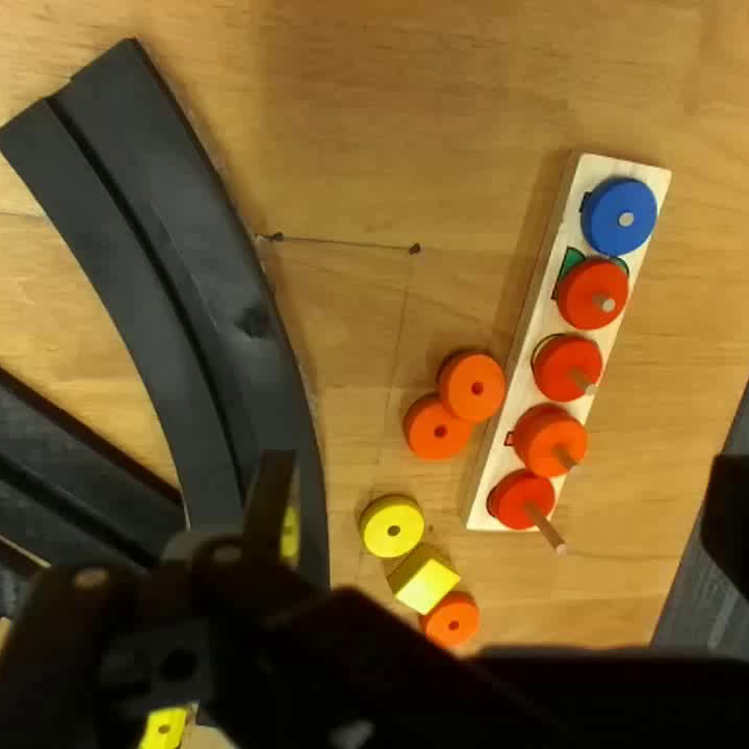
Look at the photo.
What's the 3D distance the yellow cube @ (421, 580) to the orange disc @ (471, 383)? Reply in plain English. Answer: It comes to 12.5cm.
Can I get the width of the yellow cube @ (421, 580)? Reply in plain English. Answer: My estimate is 3.3cm.
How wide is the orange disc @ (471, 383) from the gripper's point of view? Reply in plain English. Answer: I'd say 3.7cm.
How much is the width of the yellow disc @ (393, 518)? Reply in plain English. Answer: Approximately 3.6cm.
